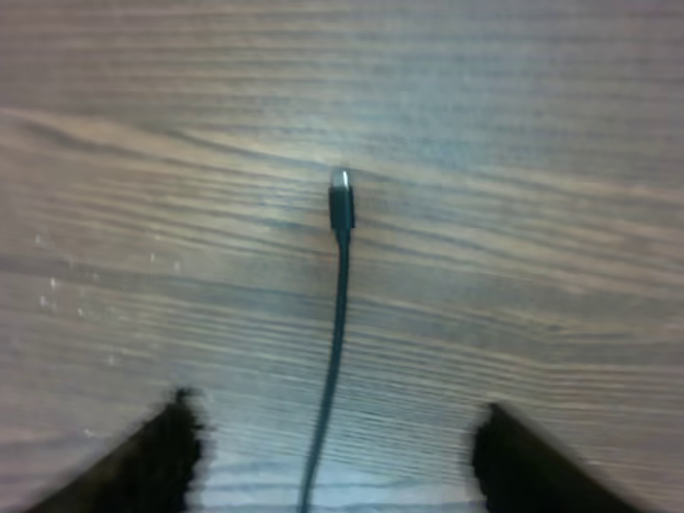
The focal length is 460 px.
How far does the camera sit from the surface at column 69, row 109?
A) 15.6 cm B) 22.3 cm C) 31.7 cm D) 11.0 cm
Answer: B
For this image, determine the depth of the surface at column 633, row 157.
A) 21.5 cm B) 45.2 cm C) 94.9 cm D) 10.3 cm
Answer: A
Where along the depth axis is the surface at column 375, row 133, counting from the camera?
A) 5.9 cm B) 11.4 cm C) 3.1 cm D) 21.9 cm
Answer: D
Find the depth of the surface at column 549, row 57.
A) 10.3 cm B) 21.2 cm C) 43.7 cm
Answer: B
How far does the surface at column 438, row 211 lie from the point of view of this shot?
A) 22.2 cm B) 48.4 cm
Answer: A
